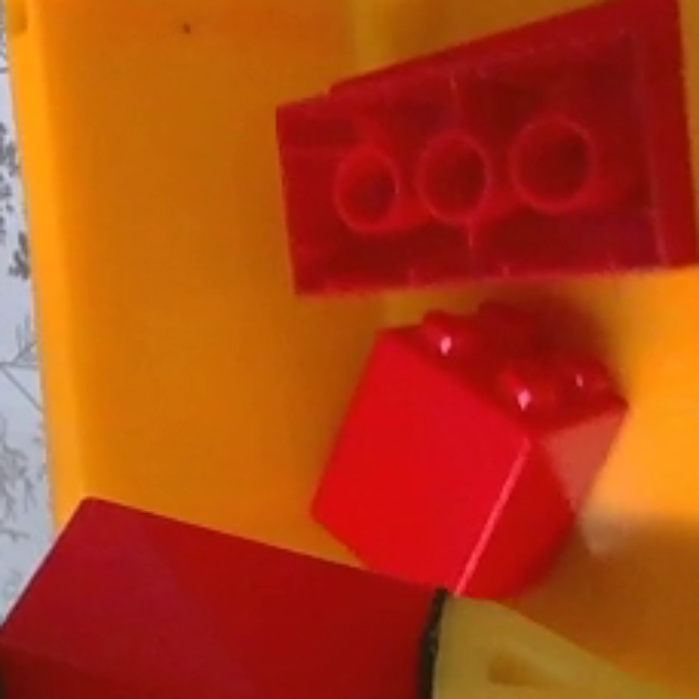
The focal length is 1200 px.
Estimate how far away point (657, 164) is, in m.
0.15
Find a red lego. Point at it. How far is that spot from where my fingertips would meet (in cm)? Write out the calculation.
Where the fingertips would meet: pixel (202, 685), depth ~ 9.3 cm
Red lego: pixel (507, 154), depth ~ 16.8 cm
Ahead = object depth - fingertip depth = 16.8 - 9.3 = 7.5 cm
Right of the fingertips ~ 4.4 cm
Down from the fingertips ~ -4.6 cm
Total distance = sqrt(ahead**2 + right**2 + down**2) = sqrt(7.5**2 + 4.4**2 + (-4.6)**2) = 9.8 cm
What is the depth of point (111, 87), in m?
0.20
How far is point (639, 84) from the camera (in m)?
0.15
